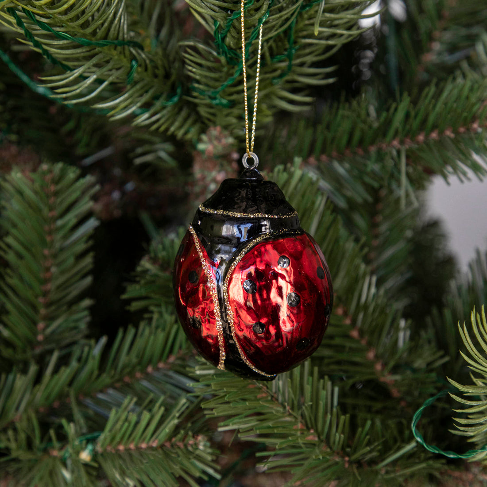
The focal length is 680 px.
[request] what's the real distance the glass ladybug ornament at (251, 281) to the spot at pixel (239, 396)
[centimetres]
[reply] 6 cm
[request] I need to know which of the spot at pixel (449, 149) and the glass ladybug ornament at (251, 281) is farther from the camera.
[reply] The spot at pixel (449, 149)
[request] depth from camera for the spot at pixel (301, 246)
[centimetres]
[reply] 26 cm
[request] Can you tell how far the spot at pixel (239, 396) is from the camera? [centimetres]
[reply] 28 cm
